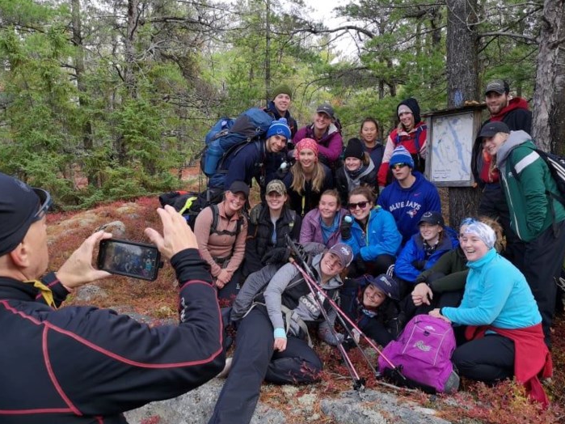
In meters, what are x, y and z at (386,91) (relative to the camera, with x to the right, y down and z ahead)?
(4.35, -5.01, 16.58)

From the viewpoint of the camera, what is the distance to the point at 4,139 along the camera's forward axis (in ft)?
42.5

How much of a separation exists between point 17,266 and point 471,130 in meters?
5.53

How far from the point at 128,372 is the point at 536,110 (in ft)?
18.8

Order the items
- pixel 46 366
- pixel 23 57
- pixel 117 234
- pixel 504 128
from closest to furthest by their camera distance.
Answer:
pixel 46 366 < pixel 504 128 < pixel 117 234 < pixel 23 57

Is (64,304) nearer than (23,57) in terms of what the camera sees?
Yes

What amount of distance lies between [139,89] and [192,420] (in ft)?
36.5

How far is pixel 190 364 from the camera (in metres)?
1.63

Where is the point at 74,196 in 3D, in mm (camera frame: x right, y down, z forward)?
(-6747, -508, 13612)

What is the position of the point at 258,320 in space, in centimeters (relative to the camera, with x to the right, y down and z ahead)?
(-28, 128, 475)

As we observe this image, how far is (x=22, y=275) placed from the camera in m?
1.70

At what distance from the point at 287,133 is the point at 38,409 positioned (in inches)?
222

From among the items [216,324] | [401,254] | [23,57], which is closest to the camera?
[216,324]

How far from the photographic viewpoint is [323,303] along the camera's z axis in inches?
204

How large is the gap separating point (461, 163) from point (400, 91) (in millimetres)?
7384

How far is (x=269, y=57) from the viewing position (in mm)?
16261

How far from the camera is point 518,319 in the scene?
4157mm

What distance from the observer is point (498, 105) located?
5.56m

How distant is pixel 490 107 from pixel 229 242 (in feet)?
14.0

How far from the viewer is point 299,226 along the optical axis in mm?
6114

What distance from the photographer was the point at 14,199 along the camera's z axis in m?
1.61

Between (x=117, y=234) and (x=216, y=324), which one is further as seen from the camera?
(x=117, y=234)

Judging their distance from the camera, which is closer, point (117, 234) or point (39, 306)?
point (39, 306)
